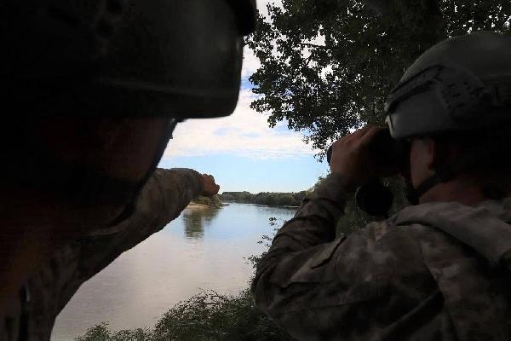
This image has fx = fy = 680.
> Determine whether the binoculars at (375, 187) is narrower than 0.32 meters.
Yes
